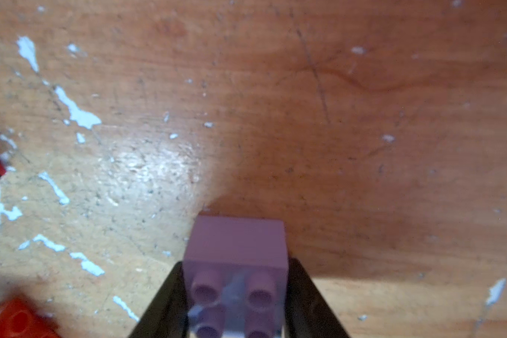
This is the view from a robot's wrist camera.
| the lilac brick @ x=235, y=263 width (centimeters) | 3.2 |
